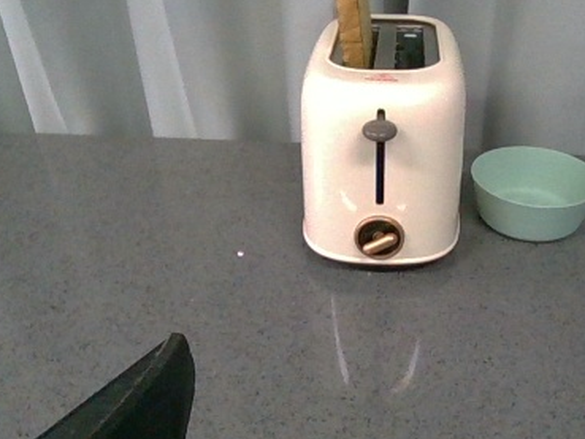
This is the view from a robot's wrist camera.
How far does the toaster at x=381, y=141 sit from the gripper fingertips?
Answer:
Roughly 363 millimeters.
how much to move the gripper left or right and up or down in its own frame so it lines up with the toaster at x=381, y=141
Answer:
Left by 10 millimeters and down by 105 millimeters.
